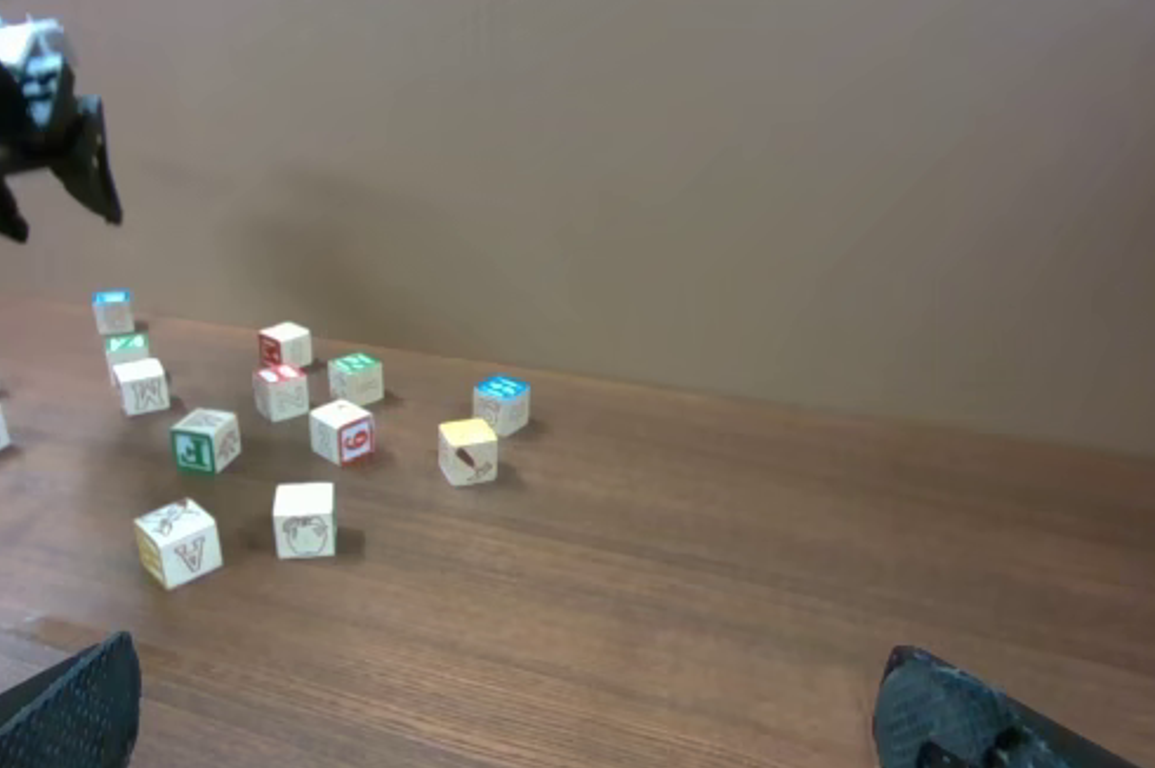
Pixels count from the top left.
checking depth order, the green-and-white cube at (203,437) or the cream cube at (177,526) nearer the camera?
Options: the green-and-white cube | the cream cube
the cream cube
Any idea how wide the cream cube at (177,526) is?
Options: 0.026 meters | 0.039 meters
0.039 meters
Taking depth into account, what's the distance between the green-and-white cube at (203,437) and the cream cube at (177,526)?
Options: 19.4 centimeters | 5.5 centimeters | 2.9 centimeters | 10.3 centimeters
10.3 centimeters
